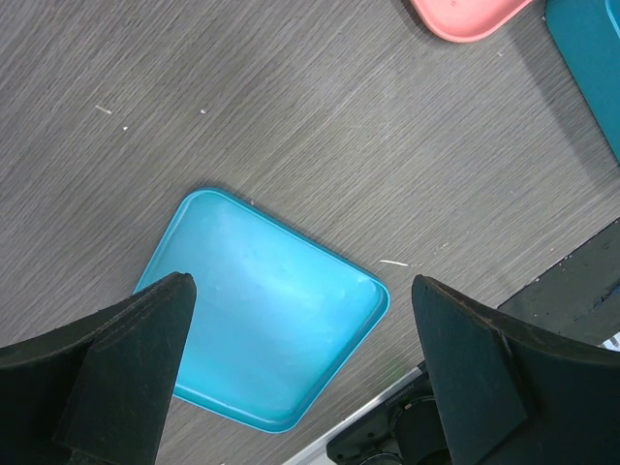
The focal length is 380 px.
How much distance separates the camera from point <129, 27>? Report lengths in m. Reply in plain English.
Around 0.240 m.

What's the distance from my viewpoint to point <257, 234>? Report lengths in m. Reply in plain English.
It's roughly 0.295 m from the lens.

Camera distance of point <46, 305>? Report lengths in m. Reply in plain English.
The camera is 0.307 m from point <46, 305>.

